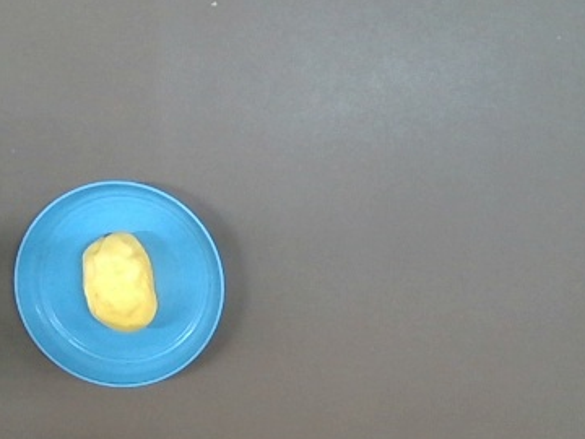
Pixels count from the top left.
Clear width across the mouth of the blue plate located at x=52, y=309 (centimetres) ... 18.4 cm
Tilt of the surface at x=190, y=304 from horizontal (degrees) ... 16 degrees
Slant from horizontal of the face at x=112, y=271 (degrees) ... 4 degrees
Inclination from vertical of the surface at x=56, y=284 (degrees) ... 80 degrees
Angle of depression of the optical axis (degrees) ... 83 degrees
